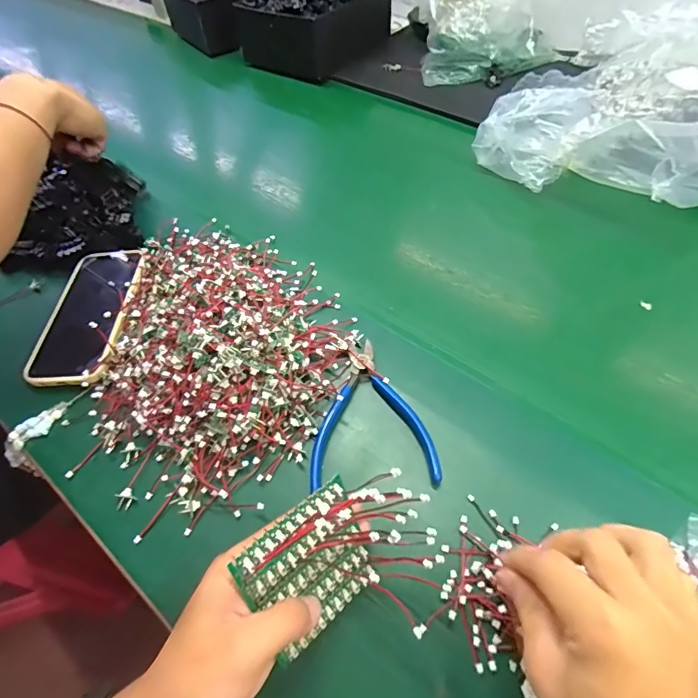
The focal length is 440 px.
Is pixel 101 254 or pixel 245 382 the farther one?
pixel 101 254

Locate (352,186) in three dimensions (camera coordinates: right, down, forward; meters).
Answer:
(0.010, -0.545, 1.461)

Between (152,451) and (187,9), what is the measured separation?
91.4 cm

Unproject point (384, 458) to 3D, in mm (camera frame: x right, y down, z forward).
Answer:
(29, 90, 357)

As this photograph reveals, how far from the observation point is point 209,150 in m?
1.217

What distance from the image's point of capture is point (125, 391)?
0.392m

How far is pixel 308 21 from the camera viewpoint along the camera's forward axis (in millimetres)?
716

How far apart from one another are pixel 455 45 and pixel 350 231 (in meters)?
0.879

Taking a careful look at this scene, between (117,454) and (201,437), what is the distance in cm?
7.9

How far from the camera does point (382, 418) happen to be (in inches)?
14.92

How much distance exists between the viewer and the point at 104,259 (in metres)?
0.506

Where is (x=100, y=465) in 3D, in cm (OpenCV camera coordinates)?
(-21.2, 10.0, 37.1)

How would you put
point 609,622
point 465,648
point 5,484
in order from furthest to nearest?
1. point 5,484
2. point 465,648
3. point 609,622

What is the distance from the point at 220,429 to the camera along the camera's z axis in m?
0.351

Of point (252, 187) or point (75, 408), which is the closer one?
point (75, 408)

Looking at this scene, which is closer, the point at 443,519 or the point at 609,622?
the point at 609,622

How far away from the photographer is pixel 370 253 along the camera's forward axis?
157.2 centimetres

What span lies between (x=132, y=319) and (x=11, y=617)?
0.777 metres

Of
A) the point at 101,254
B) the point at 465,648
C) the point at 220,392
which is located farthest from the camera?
the point at 101,254

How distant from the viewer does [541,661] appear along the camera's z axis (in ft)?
0.694

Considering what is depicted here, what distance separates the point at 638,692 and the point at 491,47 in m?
0.845

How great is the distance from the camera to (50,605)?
2.802ft

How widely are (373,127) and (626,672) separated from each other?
1.354 meters
